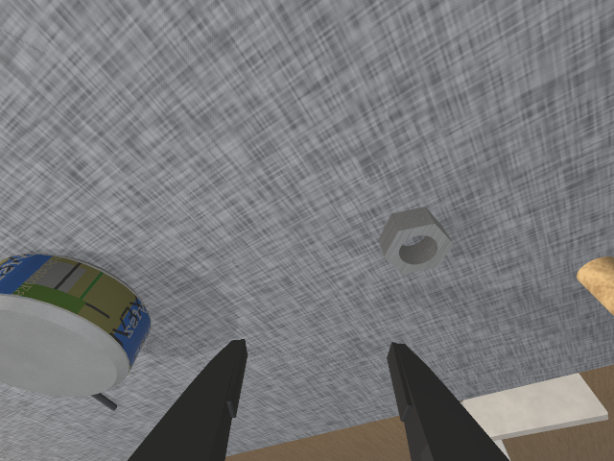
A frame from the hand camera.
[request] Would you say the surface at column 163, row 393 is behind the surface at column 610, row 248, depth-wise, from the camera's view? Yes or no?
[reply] Yes
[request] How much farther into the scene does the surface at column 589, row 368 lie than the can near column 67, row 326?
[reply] 7.6cm
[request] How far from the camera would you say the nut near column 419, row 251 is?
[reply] 14.0cm
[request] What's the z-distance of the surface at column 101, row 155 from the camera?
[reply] 12.0cm
